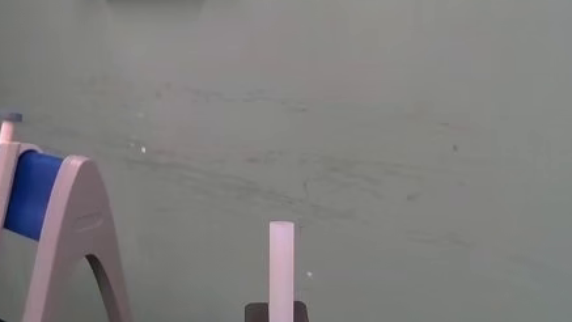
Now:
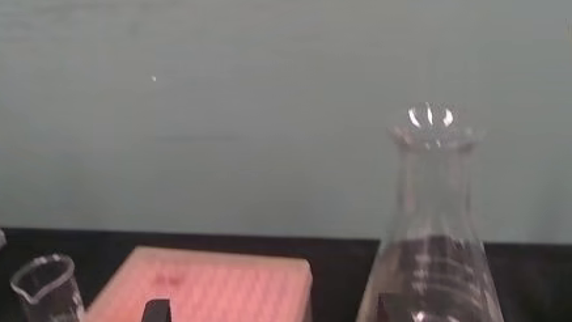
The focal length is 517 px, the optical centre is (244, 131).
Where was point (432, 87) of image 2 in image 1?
out of view
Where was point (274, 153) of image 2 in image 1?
out of view
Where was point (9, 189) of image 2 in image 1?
out of view
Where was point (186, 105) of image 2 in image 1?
[333, 307]
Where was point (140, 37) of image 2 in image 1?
[307, 234]
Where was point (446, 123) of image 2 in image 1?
out of view
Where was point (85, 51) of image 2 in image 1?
[255, 231]
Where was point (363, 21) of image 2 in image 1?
[532, 287]
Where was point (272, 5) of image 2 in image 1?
[440, 245]
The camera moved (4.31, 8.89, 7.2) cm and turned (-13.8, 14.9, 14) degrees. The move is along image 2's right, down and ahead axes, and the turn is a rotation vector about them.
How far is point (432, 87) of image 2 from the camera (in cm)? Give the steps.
Match in image 1: out of view, so can't triangulate
Depth: about 60.2 cm
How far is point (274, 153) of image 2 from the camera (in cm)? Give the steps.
Match in image 1: out of view, so can't triangulate
Depth: about 68.9 cm
